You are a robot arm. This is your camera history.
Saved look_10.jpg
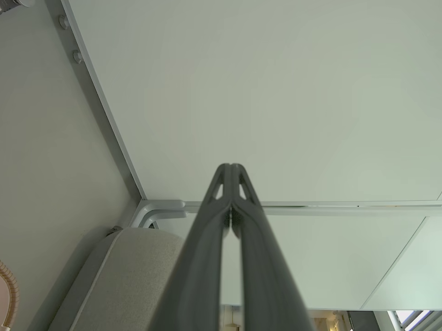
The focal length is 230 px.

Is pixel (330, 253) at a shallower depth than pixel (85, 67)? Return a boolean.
false
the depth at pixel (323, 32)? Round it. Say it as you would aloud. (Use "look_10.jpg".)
fifty-six centimetres
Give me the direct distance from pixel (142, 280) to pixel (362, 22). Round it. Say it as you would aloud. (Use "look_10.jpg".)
eighty-nine centimetres
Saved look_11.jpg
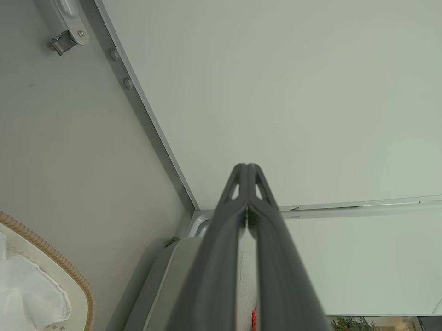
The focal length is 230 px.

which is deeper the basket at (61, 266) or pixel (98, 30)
pixel (98, 30)
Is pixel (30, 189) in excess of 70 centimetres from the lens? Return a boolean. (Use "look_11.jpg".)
false
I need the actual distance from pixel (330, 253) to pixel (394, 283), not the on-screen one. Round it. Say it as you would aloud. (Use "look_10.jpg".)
forty-three centimetres
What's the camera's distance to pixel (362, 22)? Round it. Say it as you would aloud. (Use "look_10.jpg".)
fifty-three centimetres
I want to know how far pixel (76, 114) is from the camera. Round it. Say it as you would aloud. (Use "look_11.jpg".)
sixty-three centimetres
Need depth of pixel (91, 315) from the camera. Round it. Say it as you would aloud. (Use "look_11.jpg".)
forty centimetres
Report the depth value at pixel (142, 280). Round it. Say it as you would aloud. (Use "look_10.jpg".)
sixty-three centimetres
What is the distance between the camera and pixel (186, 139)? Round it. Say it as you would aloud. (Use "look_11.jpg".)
eighty-three centimetres
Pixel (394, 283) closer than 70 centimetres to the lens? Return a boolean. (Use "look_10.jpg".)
false
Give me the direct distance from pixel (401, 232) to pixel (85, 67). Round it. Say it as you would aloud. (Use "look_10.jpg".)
one hundred thirty-four centimetres
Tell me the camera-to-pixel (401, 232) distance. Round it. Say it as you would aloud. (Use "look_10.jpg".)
eighty-six centimetres
